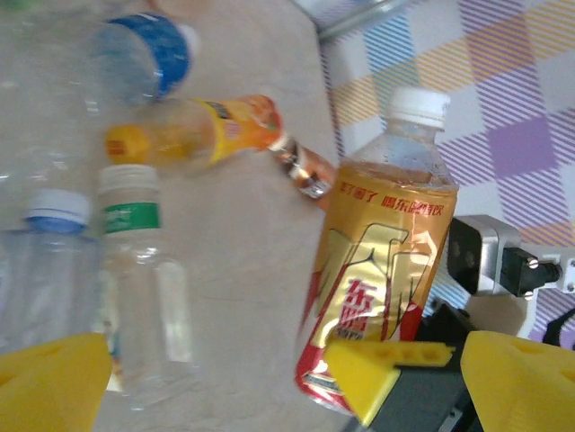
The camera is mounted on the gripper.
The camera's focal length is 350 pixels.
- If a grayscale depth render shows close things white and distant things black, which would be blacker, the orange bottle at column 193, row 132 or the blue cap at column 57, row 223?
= the orange bottle
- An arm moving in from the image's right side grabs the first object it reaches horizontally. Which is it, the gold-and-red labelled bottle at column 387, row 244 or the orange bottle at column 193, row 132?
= the gold-and-red labelled bottle
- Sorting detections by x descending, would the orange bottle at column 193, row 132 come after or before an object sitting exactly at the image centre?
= after
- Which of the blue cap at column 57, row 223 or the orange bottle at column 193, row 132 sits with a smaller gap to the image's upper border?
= the orange bottle
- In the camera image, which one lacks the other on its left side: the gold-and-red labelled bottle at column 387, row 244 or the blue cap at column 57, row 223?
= the blue cap
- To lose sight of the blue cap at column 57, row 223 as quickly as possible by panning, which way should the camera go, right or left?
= right
